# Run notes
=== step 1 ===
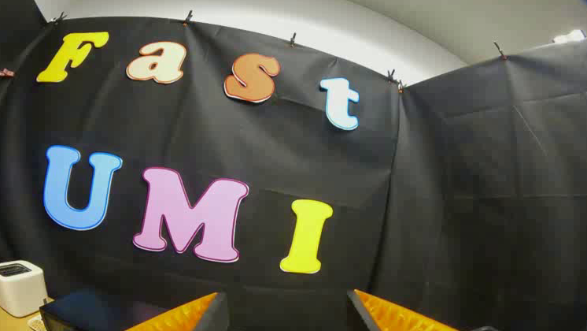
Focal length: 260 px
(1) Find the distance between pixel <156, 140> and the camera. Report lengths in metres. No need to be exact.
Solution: 0.80 meters
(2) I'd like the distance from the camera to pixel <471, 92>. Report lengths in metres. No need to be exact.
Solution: 0.81 meters
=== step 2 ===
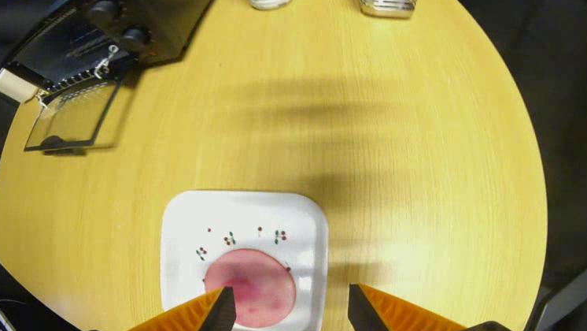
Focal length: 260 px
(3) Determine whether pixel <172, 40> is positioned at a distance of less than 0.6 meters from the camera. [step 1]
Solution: No
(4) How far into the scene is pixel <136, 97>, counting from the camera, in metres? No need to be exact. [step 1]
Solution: 0.80 meters
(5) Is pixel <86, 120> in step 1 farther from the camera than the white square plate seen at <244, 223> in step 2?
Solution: Yes
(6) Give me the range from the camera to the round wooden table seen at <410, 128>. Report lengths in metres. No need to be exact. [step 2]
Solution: 0.23 meters
